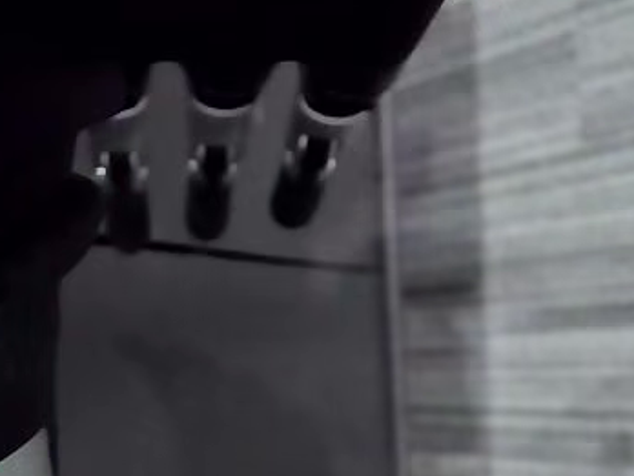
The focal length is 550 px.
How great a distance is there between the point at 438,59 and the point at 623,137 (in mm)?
210

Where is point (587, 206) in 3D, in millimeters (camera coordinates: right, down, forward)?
(258, -27, 596)

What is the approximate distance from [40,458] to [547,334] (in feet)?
1.980

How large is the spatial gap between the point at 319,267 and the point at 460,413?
37.0cm

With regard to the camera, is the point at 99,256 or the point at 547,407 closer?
the point at 99,256

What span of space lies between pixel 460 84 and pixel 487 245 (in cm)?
17.9

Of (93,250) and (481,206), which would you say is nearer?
(93,250)

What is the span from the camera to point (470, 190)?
654 mm

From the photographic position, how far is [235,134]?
0.125 m

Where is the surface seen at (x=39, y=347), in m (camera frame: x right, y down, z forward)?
(-0.035, 0.013, 0.064)

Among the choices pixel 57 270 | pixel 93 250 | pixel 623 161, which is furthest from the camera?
pixel 623 161

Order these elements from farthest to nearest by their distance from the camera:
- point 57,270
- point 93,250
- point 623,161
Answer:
point 623,161 > point 93,250 > point 57,270

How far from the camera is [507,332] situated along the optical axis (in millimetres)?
624

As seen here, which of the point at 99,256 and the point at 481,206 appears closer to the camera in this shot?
the point at 99,256

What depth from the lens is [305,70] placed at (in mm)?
87

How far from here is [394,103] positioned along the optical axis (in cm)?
71.2

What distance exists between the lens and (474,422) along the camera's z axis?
0.635 m

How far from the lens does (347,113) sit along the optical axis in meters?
0.107

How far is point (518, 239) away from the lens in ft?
2.056

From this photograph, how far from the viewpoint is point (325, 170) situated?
16.6cm

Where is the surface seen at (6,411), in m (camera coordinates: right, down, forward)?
(-0.039, 0.021, 0.062)

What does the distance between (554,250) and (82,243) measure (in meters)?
0.603

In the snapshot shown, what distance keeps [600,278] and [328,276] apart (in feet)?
1.102
